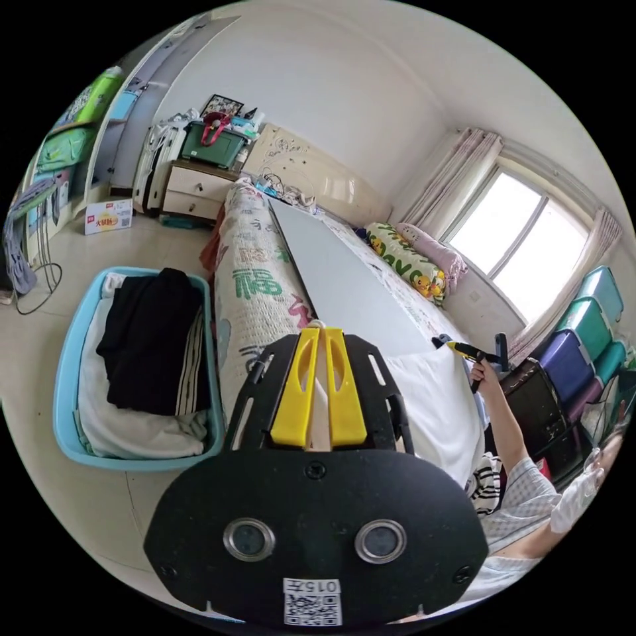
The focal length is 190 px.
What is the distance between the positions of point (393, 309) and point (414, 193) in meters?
2.987

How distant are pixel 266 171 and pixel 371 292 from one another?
1872 millimetres

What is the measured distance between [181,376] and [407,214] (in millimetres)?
3440

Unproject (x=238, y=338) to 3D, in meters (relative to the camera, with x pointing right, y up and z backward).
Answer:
(-0.154, -0.025, -0.328)

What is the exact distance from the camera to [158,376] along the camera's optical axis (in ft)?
1.215

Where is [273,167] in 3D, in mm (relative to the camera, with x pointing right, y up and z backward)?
(-598, 2001, -1815)

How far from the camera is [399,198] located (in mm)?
2721

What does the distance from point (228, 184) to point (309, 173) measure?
124.6cm

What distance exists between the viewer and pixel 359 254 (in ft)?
4.708

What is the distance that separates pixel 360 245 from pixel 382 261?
29.7 cm

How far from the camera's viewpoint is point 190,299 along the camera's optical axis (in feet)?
1.911

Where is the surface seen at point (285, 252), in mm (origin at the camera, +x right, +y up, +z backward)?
(-136, 279, -683)

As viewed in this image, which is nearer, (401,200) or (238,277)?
(238,277)

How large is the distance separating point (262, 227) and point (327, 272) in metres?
0.411

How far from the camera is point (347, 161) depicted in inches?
81.98

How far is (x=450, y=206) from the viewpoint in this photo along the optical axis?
200.7 centimetres

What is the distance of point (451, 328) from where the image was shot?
157.6 centimetres

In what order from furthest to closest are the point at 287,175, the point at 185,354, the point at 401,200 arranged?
the point at 401,200, the point at 287,175, the point at 185,354

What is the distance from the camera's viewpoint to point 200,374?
1.542 ft

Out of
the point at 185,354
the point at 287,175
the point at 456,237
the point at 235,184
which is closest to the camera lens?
the point at 185,354

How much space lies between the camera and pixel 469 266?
202.0cm

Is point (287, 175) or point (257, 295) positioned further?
point (287, 175)

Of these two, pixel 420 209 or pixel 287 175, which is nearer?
pixel 287 175
